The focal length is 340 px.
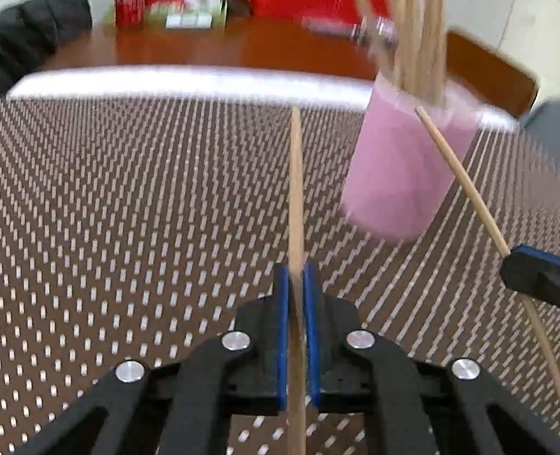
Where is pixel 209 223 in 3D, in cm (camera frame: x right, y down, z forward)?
(-5.0, -0.3, 23.9)

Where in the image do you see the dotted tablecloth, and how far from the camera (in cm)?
(96,205), 23.2 cm

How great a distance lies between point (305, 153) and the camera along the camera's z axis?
31.5cm

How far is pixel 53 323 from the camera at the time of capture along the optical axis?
0.539ft

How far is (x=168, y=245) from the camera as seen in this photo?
8.67 inches

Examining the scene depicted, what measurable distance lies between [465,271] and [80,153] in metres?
0.345

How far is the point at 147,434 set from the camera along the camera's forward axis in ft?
0.205

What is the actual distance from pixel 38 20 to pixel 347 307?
75.0 cm

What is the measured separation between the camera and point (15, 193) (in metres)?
0.222

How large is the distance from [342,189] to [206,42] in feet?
1.377

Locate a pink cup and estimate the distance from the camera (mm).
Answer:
[403,166], 210 mm

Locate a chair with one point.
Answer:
(12,38)

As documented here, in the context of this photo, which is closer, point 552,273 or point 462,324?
point 552,273

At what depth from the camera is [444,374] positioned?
0.069m

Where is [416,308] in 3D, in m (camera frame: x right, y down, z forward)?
(0.090, 0.056, 0.211)

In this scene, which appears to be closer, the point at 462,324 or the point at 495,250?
the point at 462,324

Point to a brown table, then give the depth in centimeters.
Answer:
(234, 45), 53.3 centimeters

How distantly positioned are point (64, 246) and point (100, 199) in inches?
2.01

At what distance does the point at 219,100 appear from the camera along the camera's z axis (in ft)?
1.206

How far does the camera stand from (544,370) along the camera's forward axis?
0.176m

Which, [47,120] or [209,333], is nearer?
[209,333]
